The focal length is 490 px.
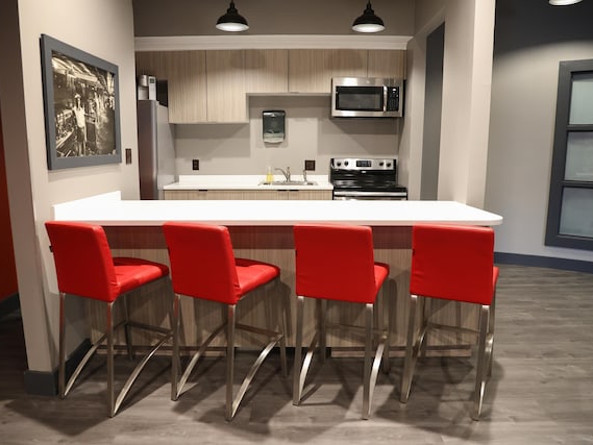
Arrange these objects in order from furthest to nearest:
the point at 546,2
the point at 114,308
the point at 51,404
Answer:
1. the point at 546,2
2. the point at 114,308
3. the point at 51,404

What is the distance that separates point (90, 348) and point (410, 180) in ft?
11.3

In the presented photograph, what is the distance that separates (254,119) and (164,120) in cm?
102

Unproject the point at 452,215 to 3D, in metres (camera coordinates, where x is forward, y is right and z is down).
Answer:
(2.69, 0.86, -0.04)

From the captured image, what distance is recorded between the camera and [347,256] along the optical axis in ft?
7.40

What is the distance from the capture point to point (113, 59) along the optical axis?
3306mm

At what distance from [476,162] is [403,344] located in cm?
125

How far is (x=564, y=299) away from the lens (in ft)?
13.4

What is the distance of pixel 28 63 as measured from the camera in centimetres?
228

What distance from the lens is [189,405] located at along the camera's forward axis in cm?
242

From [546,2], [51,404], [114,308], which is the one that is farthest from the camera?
[546,2]

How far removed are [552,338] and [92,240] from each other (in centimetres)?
294

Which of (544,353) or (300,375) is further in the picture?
(544,353)

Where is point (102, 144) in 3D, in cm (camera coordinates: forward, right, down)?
(312, -124, -50)

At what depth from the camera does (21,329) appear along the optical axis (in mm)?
3384

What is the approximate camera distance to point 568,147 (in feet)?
16.3

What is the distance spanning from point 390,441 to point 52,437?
150 cm

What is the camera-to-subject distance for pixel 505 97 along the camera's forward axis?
5.03 meters

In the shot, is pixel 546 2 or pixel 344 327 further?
pixel 546 2

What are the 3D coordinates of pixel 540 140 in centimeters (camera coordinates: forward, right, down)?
(499, 247, -83)

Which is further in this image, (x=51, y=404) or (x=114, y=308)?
(x=114, y=308)

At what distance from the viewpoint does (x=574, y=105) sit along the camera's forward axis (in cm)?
486

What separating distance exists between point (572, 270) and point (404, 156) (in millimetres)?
2031
